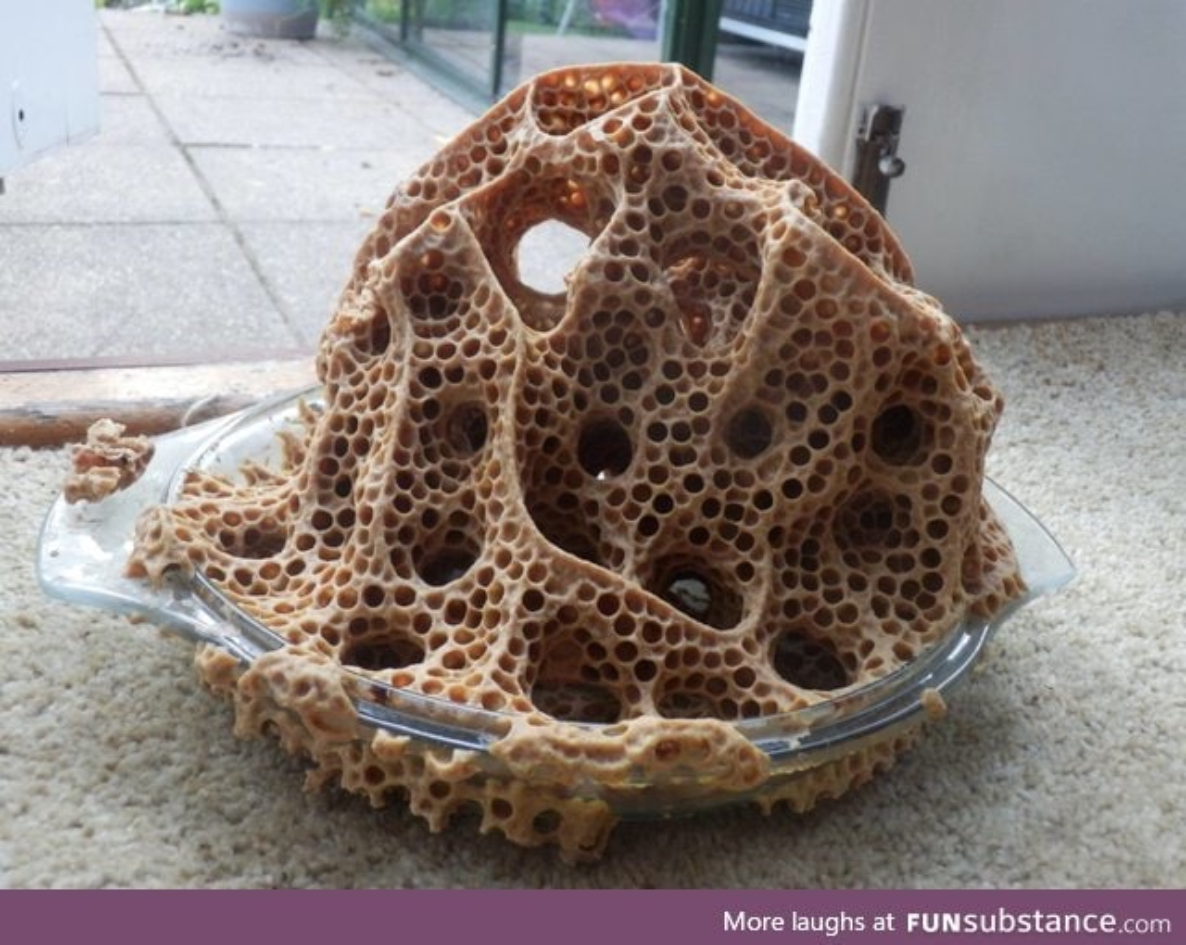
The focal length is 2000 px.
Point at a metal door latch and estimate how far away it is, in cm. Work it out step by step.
Pixel: (879, 152)
Edge pixels: (877, 210), (883, 106)
Size in the image = sqrt((883 - 877)^2 + (210 - 106)^2) = 104 px
Actual size: about 4.7 cm
Distance from the camera = focal length * actual size / size in the image = 2000 * 4.7 / 104 = 90.4 cm
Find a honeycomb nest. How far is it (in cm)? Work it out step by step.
Pixel: (605, 473)
Edge pixels: (241, 732), (908, 265)
Size in the image = sqrt((908 - 241)^2 + (732 - 265)^2) = 814 px
Actual size: about 23.0 cm
Distance from the camera = focal length * actual size / size in the image = 2000 * 23.0 / 814 = 56.5 cm
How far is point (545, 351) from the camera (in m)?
0.566
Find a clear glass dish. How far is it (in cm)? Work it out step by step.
Pixel: (438, 721)
Edge pixels: (45, 543), (942, 692)
Size in the image = sqrt((942 - 45)^2 + (692 - 543)^2) = 909 px
Actual size: about 25.4 cm
Distance from the camera = focal length * actual size / size in the image = 2000 * 25.4 / 909 = 55.9 cm
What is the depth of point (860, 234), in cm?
59.3
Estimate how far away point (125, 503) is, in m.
0.609
